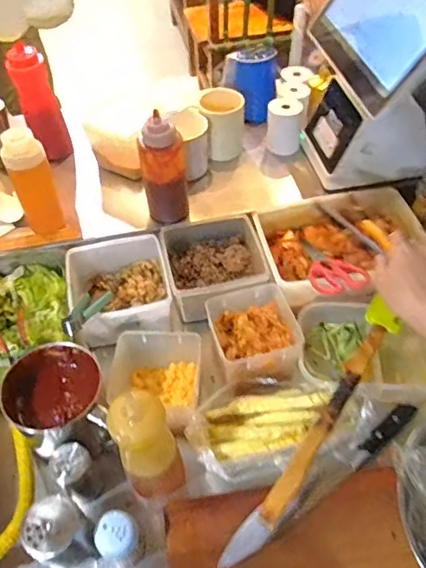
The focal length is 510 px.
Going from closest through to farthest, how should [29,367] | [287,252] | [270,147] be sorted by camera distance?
1. [29,367]
2. [287,252]
3. [270,147]

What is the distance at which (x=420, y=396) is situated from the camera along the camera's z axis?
2.191 ft

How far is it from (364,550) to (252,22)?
2.221 m

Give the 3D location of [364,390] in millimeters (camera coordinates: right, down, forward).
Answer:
(200, 141, 659)

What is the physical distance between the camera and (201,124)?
2.868 ft

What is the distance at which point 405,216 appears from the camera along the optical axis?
0.823 m

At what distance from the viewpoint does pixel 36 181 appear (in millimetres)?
785

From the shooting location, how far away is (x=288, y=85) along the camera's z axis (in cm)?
97.5

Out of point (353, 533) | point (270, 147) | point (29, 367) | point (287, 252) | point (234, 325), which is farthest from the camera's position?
point (270, 147)

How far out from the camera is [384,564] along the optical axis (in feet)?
1.801

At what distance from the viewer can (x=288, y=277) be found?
31.96 inches

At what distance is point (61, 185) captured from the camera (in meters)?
0.939

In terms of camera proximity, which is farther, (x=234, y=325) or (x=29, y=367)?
(x=234, y=325)

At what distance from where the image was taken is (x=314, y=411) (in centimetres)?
65.3

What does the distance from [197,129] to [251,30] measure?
1.655 m

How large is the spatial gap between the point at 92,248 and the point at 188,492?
0.404 m

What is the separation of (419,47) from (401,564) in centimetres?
63.5

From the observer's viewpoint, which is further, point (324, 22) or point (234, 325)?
point (324, 22)

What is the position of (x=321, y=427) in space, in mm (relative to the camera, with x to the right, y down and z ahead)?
(134, 179, 616)

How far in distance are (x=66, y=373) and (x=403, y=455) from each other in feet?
1.369

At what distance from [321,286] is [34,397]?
406mm

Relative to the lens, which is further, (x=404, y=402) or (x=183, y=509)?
(x=404, y=402)

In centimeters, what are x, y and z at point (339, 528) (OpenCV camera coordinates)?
(14.8, 28.8, 57.5)
